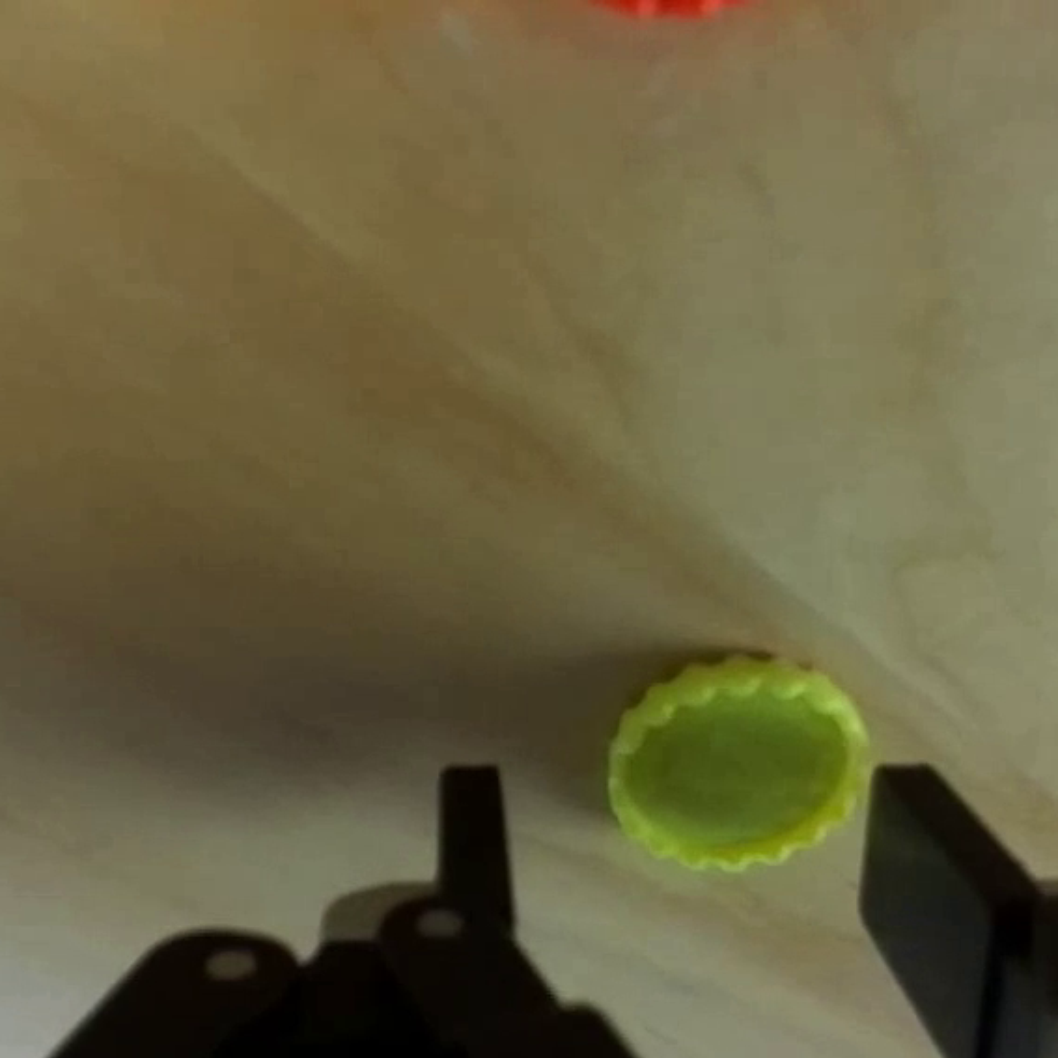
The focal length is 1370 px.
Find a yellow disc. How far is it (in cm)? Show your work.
Position in the image: (741, 743)
Endpoints: (609, 764), (868, 764)
Size in pixels = 868 − 609 = 259 px
True size ≈ 3.2 cm
Depth = focal length × true size ÷ size in pixels = 1370 × 3.2 ÷ 259 = 16.9 cm
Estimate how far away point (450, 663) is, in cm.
16.6
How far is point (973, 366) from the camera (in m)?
0.141
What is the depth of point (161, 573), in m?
0.157
